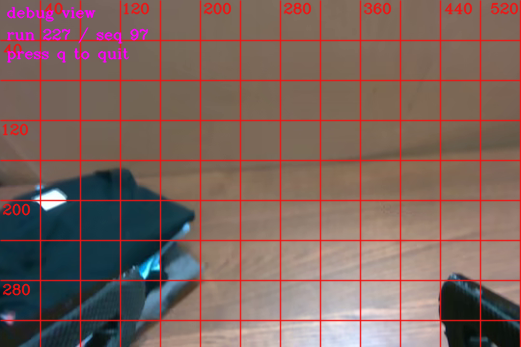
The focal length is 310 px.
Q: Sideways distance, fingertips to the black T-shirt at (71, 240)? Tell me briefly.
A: It comes to 11.0 inches left.
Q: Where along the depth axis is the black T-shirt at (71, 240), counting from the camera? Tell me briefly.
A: Depth: 15.3 inches.
